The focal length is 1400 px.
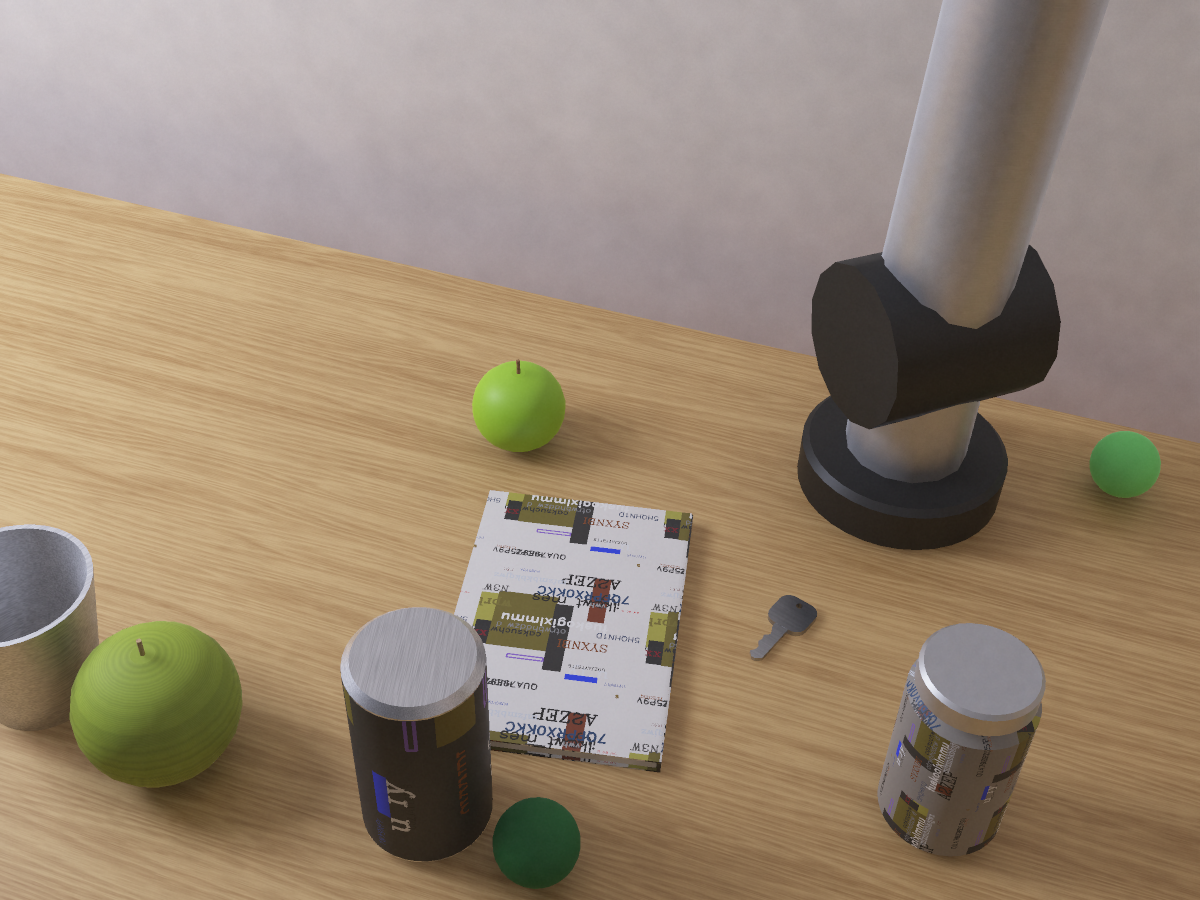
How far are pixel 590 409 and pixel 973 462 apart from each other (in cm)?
25.6

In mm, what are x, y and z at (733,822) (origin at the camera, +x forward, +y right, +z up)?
(715, 68, -190)

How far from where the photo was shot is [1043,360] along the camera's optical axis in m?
0.80

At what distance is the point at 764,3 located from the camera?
96.2cm

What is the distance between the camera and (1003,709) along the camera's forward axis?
63.1cm

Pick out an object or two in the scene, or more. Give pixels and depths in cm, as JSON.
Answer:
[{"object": "can", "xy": [420, 731], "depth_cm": 62.0}, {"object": "key", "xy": [785, 623], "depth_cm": 81.2}]

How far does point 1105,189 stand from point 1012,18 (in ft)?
1.17

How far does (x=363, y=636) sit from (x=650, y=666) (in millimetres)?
196

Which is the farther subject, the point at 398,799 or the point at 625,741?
the point at 625,741

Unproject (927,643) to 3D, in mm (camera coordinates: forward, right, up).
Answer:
(659, 154, -91)

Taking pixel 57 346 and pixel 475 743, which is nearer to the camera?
pixel 475 743

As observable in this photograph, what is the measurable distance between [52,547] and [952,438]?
1.692 ft

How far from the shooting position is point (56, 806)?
2.337 feet

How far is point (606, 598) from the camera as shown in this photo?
81.5cm

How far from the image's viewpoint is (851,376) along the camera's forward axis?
819mm

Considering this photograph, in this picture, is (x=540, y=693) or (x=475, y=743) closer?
(x=475, y=743)

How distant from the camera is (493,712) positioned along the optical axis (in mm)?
752

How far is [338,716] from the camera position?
29.87 inches
